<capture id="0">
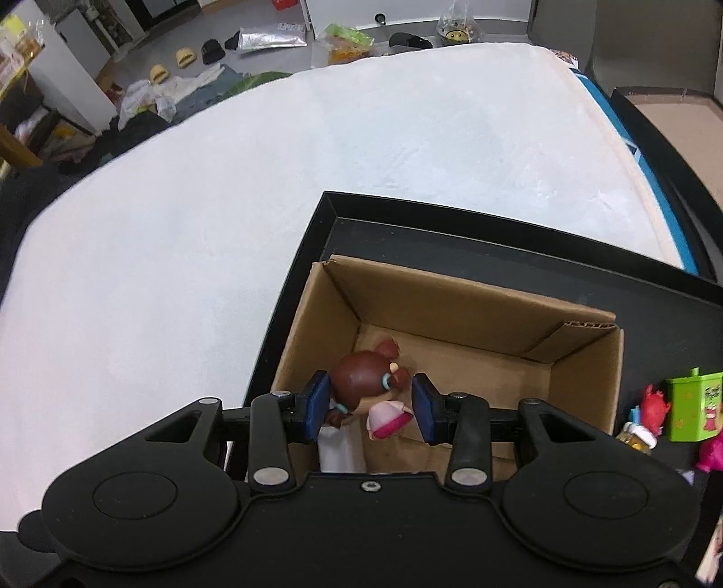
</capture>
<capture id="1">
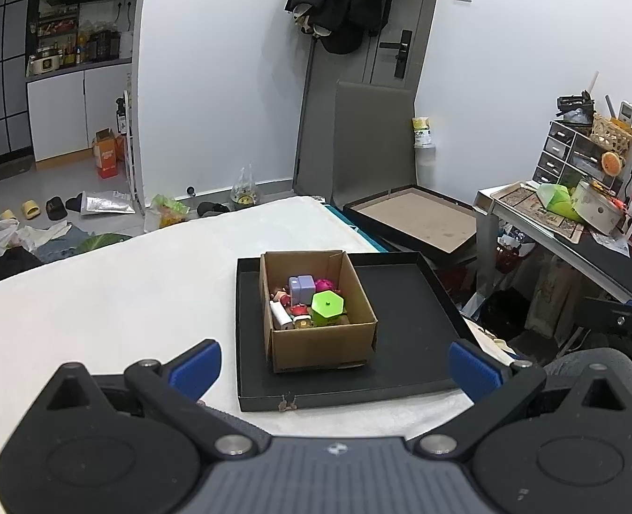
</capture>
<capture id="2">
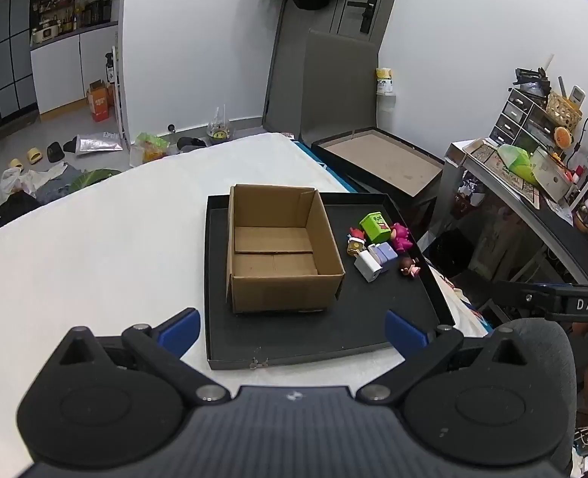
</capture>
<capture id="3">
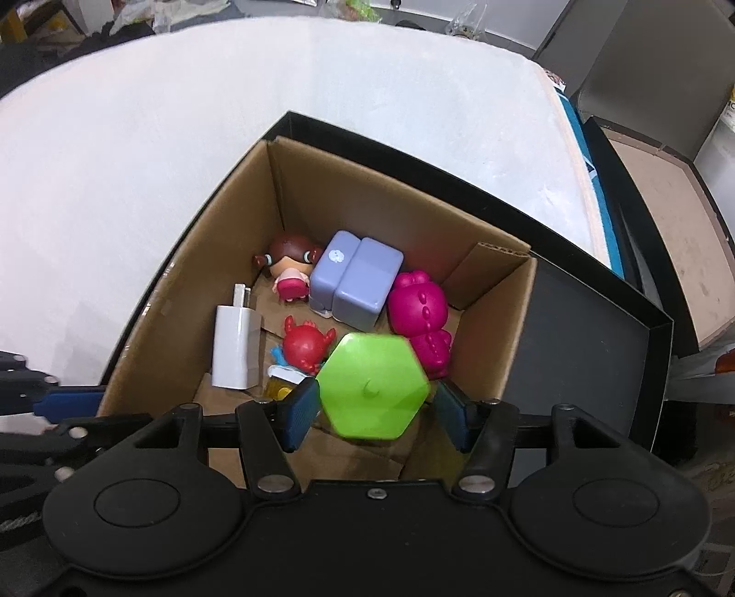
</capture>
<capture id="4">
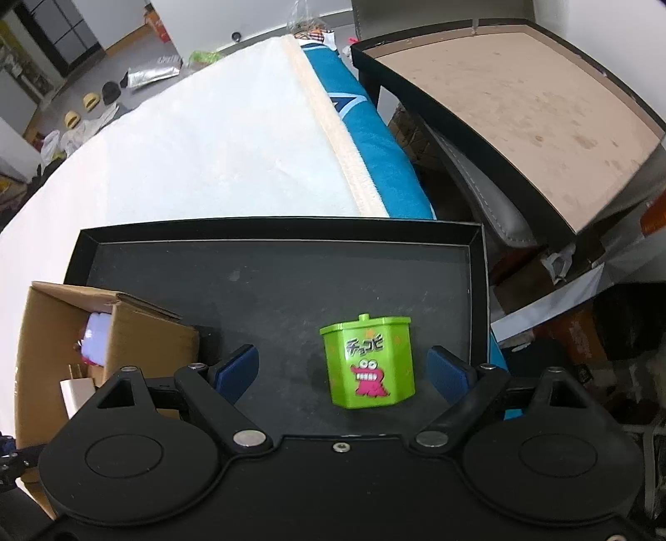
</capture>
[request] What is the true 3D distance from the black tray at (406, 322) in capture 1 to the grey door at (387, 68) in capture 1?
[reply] approx 118.8 cm
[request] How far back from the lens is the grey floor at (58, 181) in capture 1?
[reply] Around 201.6 cm.
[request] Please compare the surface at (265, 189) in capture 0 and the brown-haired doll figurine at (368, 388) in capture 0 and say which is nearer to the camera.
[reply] The brown-haired doll figurine at (368, 388) in capture 0, I think.
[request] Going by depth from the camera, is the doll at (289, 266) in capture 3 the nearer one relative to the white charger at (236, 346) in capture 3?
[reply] no
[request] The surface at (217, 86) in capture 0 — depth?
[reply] It's roughly 113.3 cm from the lens.
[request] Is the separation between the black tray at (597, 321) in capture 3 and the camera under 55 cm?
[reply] yes
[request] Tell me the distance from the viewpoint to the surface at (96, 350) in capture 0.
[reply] It's roughly 29.6 cm from the lens.
